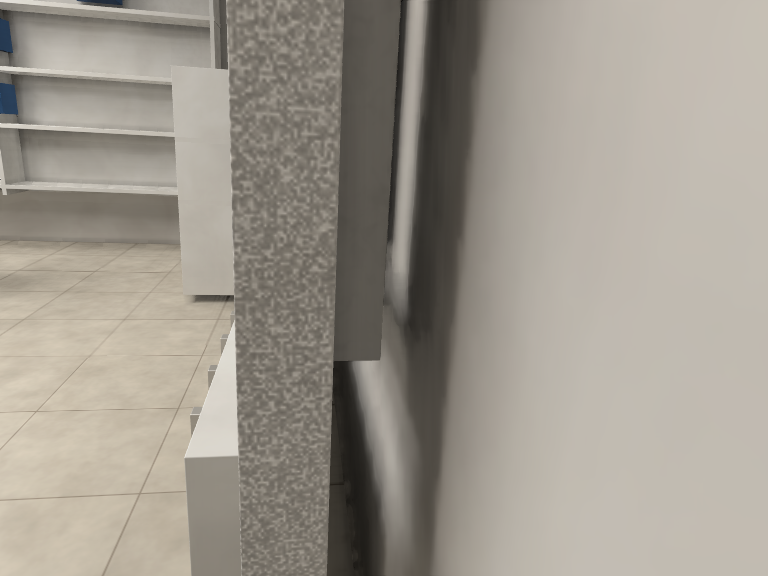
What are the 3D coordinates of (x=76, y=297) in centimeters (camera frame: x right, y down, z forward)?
(-187.5, 5.8, 318.0)

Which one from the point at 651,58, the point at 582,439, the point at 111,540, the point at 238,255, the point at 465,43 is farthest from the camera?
the point at 111,540

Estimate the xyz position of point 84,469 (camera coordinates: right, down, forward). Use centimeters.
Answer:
(-93.2, 56.5, 162.4)

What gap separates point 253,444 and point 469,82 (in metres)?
0.359

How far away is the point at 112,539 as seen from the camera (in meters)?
1.359

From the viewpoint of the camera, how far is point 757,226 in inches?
6.27

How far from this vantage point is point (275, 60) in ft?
1.205

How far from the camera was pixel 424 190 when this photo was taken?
59.5 cm

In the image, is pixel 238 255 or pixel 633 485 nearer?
pixel 633 485

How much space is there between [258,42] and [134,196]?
4.751 m

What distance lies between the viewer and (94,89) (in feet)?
13.663

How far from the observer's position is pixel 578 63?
264 mm

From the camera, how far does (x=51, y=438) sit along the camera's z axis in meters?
1.771

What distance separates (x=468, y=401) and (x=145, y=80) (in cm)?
430.4

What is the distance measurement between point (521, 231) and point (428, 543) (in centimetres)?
38.6

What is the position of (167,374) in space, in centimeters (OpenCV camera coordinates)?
(-94.2, 37.6, 227.0)

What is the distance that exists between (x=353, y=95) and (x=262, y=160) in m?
0.207

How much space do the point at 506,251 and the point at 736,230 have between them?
0.190 meters

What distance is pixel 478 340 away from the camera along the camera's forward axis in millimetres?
408

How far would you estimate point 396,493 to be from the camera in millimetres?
745

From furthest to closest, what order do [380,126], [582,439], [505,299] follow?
[380,126] → [505,299] → [582,439]

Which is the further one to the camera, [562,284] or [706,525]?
[562,284]

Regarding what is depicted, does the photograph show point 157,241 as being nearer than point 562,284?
No
